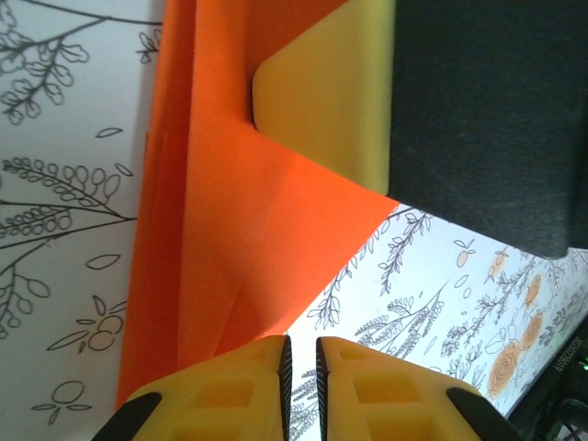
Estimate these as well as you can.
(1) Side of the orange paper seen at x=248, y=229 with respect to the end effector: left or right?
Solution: Confirmed: left.
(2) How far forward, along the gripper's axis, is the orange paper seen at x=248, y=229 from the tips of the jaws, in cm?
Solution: 1.6 cm in the pointing direction.
